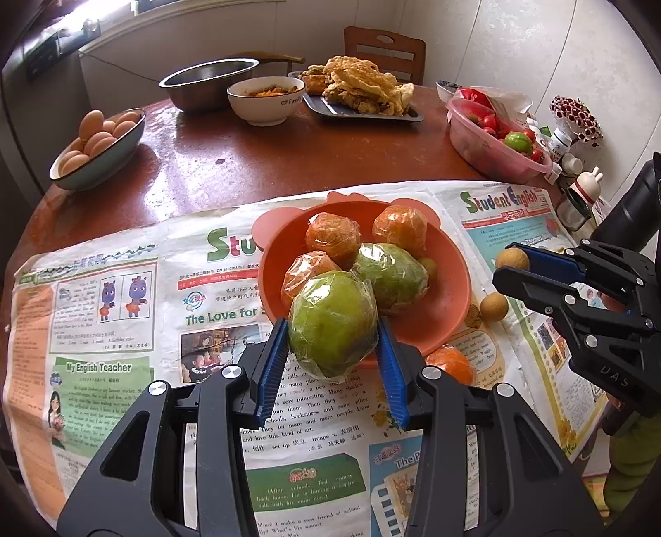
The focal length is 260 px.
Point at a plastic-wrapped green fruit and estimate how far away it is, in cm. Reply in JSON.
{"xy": [334, 317], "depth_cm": 10.1}
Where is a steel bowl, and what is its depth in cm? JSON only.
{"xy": [198, 88], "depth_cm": 28.9}
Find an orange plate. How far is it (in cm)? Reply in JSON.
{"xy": [432, 319], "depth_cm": 17.9}
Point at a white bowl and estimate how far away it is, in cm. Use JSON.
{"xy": [258, 110], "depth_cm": 28.6}
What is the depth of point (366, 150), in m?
0.313
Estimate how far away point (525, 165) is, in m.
0.255
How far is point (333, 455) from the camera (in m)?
0.126
